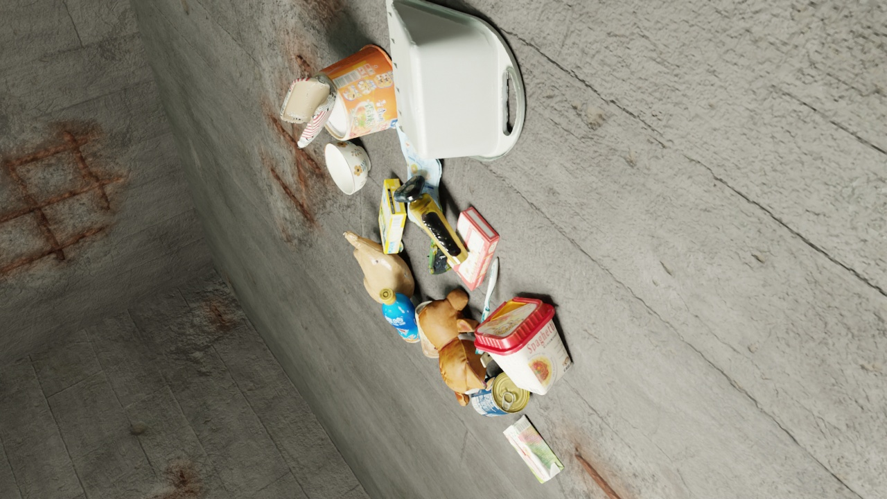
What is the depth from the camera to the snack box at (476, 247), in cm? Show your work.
Opposite edges: (482, 216), (464, 284)
Real size parallel to the image plane ≈ 12.1 cm
Apparent size = sqrt((482 - 464)^2 + (284 - 216)^2) = 70 px
Focal length ≈ 640 px
Depth = focal length * real size / apparent size = 640 * 12.1 / 70 = 110.6 cm
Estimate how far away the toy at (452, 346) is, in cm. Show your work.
Opposite edges: (436, 299), (480, 389)
Real size parallel to the image plane ≈ 19.0 cm
Apparent size = sqrt((480 - 436)^2 + (389 - 299)^2) = 100 px
Depth = focal length * real size / apparent size = 640 * 19.0 / 100 = 121.6 cm
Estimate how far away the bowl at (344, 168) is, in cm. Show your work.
Opposite edges: (347, 141), (347, 195)
Real size parallel to the image plane ≈ 11.0 cm
Apparent size = 195 - 141 = 54 px
Depth = focal length * real size / apparent size = 640 * 11.0 / 54 = 130.4 cm
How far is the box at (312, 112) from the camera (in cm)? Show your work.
Opposite edges: (327, 77), (297, 145)
Real size parallel to the image plane ≈ 12.3 cm
Apparent size = sqrt((327 - 297)^2 + (145 - 77)^2) = 74 px
Depth = focal length * real size / apparent size = 640 * 12.3 / 74 = 106.4 cm
